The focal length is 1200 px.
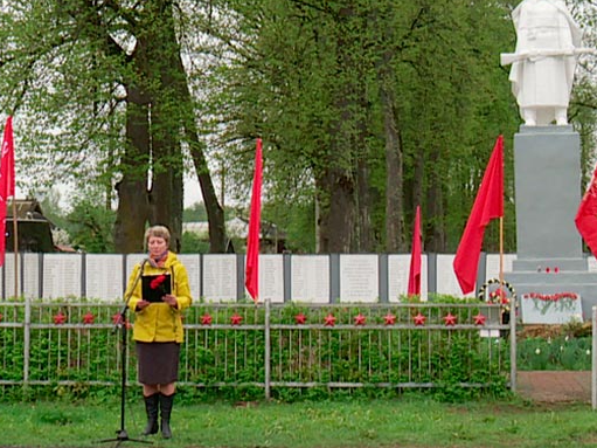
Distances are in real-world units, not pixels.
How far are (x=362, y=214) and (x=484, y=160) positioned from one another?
1419 centimetres

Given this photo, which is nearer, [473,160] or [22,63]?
[22,63]

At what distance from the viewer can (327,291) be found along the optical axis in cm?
2694

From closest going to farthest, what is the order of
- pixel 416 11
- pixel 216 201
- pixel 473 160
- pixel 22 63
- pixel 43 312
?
pixel 43 312 < pixel 22 63 < pixel 416 11 < pixel 216 201 < pixel 473 160

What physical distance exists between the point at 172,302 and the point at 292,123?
18778mm

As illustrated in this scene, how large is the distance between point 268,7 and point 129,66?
12.6 feet

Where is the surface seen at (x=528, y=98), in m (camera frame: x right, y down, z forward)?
(3.98, -2.17, 20.50)

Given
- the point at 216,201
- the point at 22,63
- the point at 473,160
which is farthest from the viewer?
the point at 473,160

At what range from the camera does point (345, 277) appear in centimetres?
2681

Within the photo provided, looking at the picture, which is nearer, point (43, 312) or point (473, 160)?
point (43, 312)

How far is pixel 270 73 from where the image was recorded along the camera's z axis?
27.9 meters

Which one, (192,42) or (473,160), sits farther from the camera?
(473,160)

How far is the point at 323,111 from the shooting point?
27.6 m

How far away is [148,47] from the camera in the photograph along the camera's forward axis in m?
26.7

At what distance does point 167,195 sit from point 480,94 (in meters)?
10.9

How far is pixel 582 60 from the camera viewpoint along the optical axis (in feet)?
146

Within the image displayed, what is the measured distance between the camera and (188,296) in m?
10.7

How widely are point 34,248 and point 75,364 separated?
17479 mm

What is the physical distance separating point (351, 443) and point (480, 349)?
9.09 feet

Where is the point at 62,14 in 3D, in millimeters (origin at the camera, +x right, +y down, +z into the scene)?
(-4748, -4248, 24911)

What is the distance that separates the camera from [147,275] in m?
10.3

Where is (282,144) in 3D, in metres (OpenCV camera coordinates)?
(-0.42, -2.13, 32.33)

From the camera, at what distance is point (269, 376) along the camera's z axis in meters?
12.5
